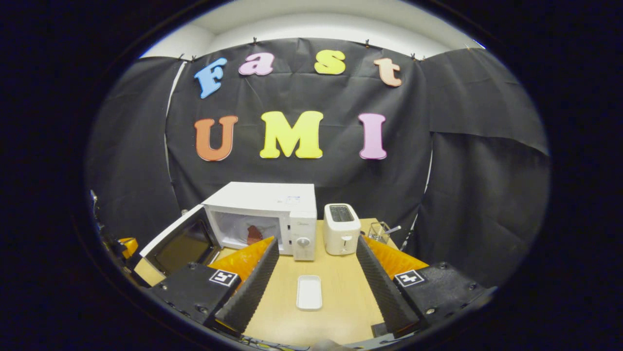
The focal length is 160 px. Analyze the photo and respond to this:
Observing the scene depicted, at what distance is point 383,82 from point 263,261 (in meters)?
1.17

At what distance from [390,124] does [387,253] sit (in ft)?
3.14

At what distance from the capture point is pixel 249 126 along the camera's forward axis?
0.82m

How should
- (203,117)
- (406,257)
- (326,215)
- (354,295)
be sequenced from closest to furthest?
(406,257)
(354,295)
(326,215)
(203,117)

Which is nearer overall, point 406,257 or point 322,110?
point 406,257

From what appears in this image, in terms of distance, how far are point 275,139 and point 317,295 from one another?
0.87 meters

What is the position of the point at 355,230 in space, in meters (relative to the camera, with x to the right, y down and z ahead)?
(0.153, 0.212, 0.527)

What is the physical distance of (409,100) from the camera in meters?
0.79

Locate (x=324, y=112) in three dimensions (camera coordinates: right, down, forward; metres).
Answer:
(0.067, -0.452, 0.850)

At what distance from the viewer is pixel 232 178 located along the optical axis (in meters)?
0.88

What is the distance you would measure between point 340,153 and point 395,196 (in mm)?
499

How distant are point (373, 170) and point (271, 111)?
73.5cm

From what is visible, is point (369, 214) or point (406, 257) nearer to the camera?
point (406, 257)

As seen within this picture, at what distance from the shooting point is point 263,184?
0.71m

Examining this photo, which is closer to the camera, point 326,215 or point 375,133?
point 326,215

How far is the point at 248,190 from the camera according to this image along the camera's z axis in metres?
0.63

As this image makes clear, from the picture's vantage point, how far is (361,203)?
3.128ft

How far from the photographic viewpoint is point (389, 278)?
0.07m

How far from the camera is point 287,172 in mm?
911

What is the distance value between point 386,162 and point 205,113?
122.5 centimetres

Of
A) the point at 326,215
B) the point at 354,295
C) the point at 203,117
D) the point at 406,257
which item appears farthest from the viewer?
the point at 203,117

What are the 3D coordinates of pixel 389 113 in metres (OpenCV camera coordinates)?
(0.476, -0.465, 0.816)

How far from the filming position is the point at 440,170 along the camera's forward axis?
77.4 centimetres
